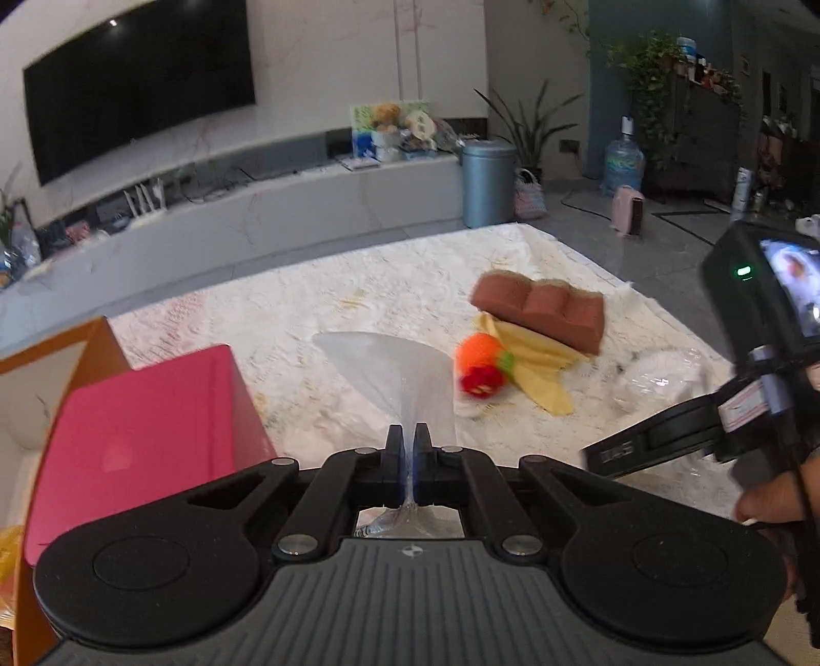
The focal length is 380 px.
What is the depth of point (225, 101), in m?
1.192
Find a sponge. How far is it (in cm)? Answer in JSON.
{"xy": [538, 310], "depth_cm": 27.6}
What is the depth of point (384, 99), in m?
1.497
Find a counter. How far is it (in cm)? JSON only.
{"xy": [307, 308], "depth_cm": 41.2}
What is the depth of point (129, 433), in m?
0.128
